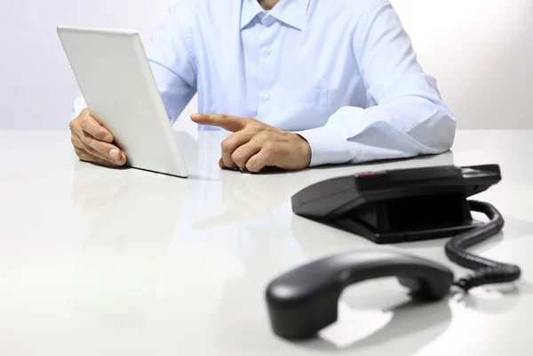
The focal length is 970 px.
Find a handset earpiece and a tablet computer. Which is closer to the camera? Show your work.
Handset earpiece: at (341, 271), depth ≈ 85.6 cm
Tablet computer: at (123, 95), depth ≈ 141.3 cm
Depths: 85.6 < 141.3
Answer: handset earpiece
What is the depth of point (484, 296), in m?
0.93
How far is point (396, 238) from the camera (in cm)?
105.7
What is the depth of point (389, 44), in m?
1.84
